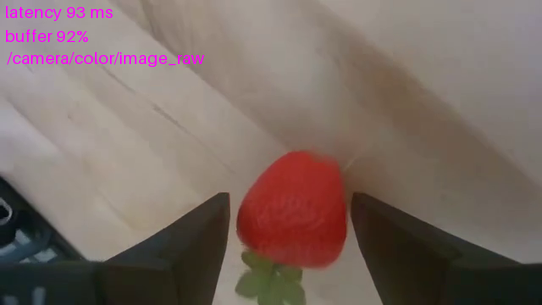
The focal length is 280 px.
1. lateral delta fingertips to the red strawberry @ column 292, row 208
0.002 meters to the left
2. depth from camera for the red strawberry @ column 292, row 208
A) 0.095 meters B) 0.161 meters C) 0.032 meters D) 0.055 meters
A
